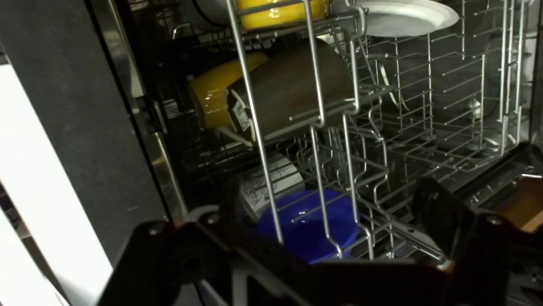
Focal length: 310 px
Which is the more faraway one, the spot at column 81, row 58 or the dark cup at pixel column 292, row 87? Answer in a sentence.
The dark cup at pixel column 292, row 87, it's more distant.
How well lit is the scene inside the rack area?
Fairly dim and shadowy
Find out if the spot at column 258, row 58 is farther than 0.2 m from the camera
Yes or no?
Yes
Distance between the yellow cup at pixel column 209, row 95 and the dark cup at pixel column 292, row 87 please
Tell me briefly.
About 0.143 m apart.
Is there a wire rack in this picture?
Yes, there is a metal wire dish rack.
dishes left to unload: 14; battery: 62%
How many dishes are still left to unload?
There are 14 dishes left to unload.
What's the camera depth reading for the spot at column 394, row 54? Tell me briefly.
0.670 m from the camera.
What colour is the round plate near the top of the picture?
White
